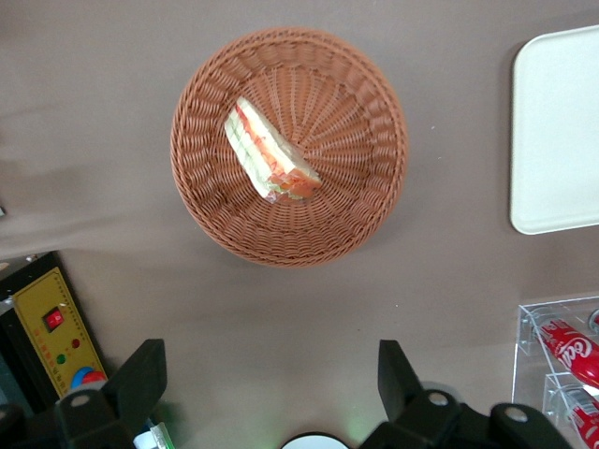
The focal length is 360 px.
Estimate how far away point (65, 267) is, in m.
0.552
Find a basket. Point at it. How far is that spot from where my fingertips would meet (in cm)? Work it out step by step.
Where the fingertips would meet: pixel (275, 345), depth ≈ 16.3 cm
Basket: pixel (328, 98), depth ≈ 46.4 cm
Ahead = object depth − fingertip depth = 46.4 − 16.3 = 30.1 cm
Right of the fingertips ≈ 4.5 cm
Down from the fingertips ≈ -22.0 cm
Distance = √(ahead² + right² + down²) = √(30.1² + 4.5² + (-22.0)²) = 37.6 cm
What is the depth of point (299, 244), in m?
0.507
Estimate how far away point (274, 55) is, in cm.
43.1
